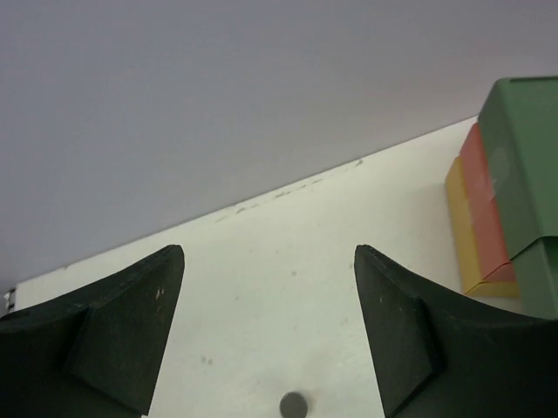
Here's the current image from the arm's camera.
What distance separates point (453,320) from the camera, in cm? Answer in JSON.
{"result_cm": 6.6}
What distance separates the dark disc seen at (294,404) from the camera, in cm? Answer in JSON.
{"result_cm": 35.3}
What distance separates point (306,107) from the camera, in cm? Answer in JSON.
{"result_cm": 48.0}
What distance separates point (82,188) from the camera, in cm? Answer in JSON.
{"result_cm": 46.6}
